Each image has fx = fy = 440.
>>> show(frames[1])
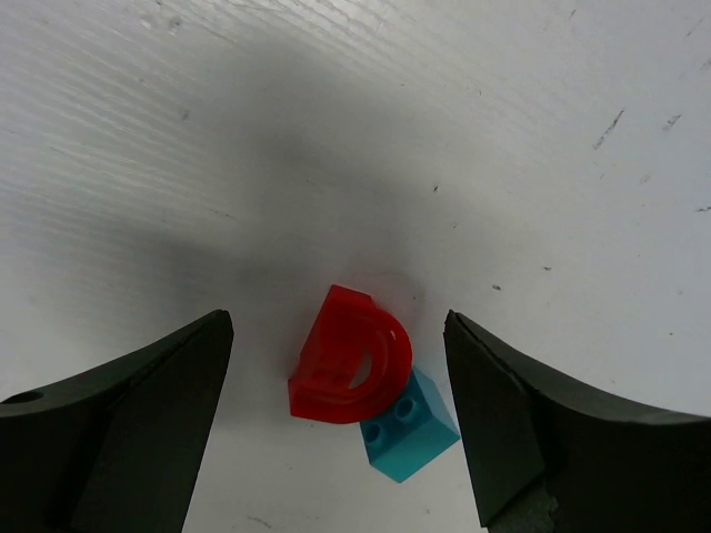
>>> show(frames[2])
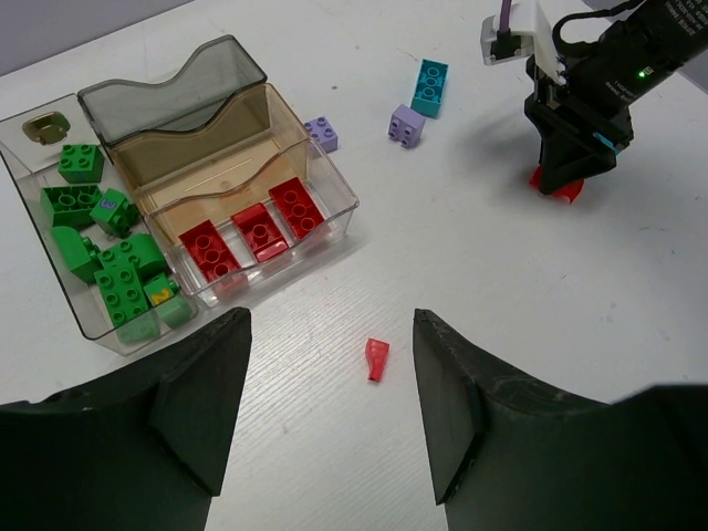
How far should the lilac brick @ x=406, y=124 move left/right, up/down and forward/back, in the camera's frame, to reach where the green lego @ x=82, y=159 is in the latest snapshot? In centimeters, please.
31.8 to the left / 4.5 down / 3.7 back
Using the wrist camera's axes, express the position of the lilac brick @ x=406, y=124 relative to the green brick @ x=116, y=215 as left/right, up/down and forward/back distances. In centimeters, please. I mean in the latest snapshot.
27.0 to the right / 10.3 up / 6.4 forward
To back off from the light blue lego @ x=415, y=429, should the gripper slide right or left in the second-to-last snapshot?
left
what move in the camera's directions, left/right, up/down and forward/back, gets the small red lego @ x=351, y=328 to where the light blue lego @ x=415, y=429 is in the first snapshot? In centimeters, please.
2.3 to the right / 3.7 down / 0.0 back
